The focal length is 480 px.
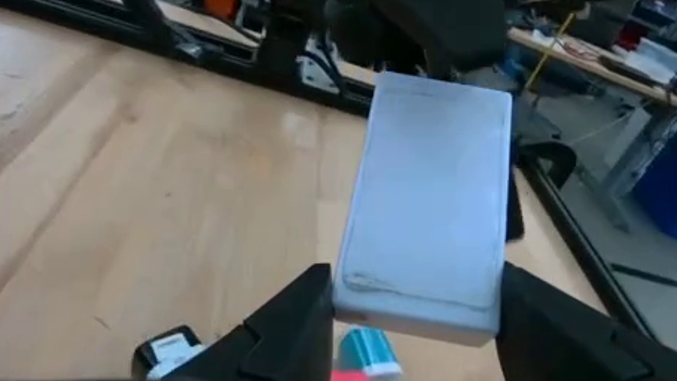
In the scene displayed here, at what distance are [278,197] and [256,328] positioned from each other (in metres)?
0.35

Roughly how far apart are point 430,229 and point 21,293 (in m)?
0.26

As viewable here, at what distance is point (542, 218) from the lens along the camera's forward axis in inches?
22.04

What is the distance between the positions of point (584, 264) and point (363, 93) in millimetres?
333

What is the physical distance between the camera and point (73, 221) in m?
0.33

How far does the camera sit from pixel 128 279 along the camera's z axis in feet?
1.00

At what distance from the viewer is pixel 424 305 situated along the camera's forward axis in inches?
3.78

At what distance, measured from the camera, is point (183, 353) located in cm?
24.2

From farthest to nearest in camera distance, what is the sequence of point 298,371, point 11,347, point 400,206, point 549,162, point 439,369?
point 549,162 > point 439,369 > point 11,347 > point 400,206 > point 298,371

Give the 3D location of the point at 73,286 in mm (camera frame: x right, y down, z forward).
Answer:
(-154, 56, 288)

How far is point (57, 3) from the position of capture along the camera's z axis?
1.767 feet

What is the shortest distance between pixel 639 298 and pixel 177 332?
2.43 metres

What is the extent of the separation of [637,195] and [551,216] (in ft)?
9.74

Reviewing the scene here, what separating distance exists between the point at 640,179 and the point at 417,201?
3.48 m

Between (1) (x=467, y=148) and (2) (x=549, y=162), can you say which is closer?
(1) (x=467, y=148)

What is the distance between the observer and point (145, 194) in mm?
371

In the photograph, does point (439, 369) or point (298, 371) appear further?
point (439, 369)

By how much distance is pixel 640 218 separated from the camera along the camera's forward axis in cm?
287.8

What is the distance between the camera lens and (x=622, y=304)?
17.73 inches

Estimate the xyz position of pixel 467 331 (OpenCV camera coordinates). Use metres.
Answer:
(0.026, 0.028, 0.094)

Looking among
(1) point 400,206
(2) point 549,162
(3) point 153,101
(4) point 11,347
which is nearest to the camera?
(1) point 400,206

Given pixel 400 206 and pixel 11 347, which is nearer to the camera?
pixel 400 206

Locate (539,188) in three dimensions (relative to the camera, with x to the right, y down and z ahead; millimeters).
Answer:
(258, -3, 610)
